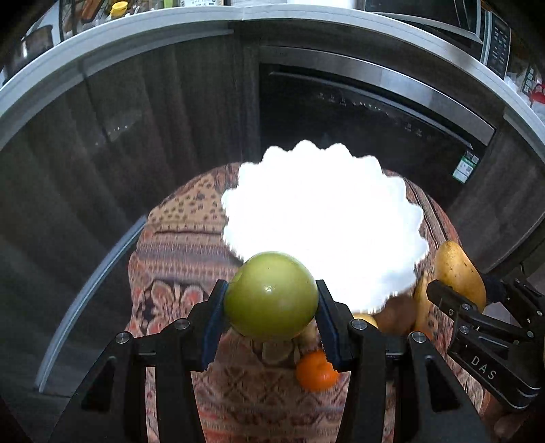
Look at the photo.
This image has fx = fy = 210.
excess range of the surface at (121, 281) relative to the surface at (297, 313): 30.0 cm
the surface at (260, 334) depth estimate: 8.7 cm
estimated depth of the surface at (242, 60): 41.0 cm
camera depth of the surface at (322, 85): 38.9 cm
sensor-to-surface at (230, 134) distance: 54.3 cm
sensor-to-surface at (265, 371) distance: 20.0 cm
